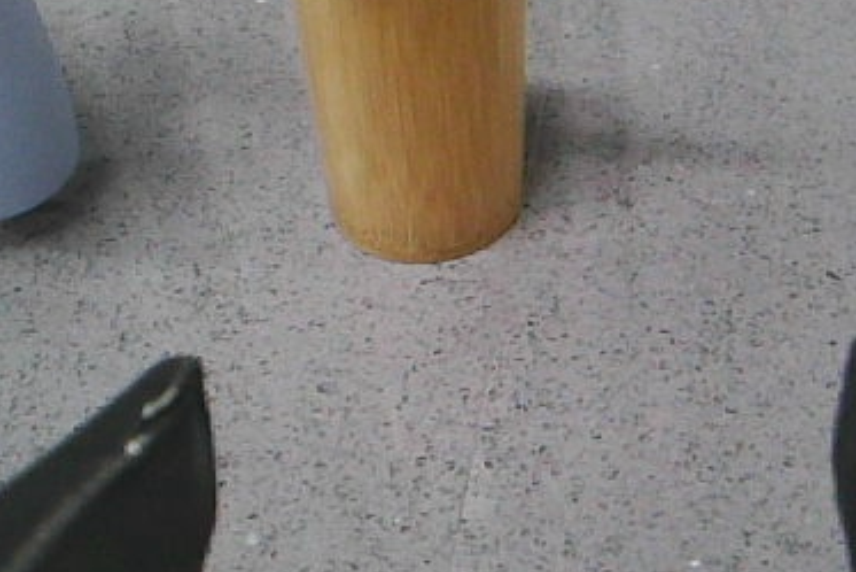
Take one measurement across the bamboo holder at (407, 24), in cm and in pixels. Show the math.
Physical size ≈ 7.6 cm
Edges: (310, 82), (524, 42)
Size in pixels = √((524 − 310)² + (82 − 42)²) = 218 px
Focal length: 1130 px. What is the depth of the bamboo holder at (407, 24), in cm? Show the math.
Depth = focal length × physical size / size in pixels = 1130 × 7.6 / 218 = 39.4 cm
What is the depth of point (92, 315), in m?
0.41
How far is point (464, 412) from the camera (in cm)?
37.9
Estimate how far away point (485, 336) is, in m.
0.41
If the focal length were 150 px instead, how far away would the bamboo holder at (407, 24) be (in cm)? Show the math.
Depth = focal length × physical size / size in pixels = 150 × 7.6 / 218 = 5.2 cm
